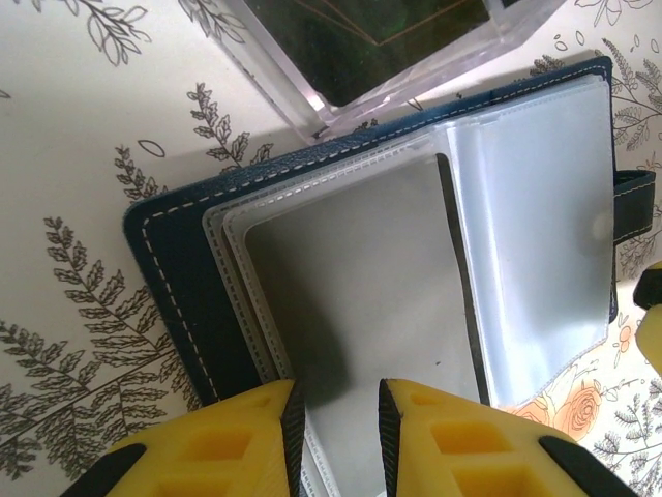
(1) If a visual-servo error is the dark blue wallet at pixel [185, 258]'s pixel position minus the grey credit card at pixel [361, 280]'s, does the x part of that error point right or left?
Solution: Left.
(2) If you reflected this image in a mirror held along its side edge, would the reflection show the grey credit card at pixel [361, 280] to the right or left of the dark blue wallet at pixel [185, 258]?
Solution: Left.
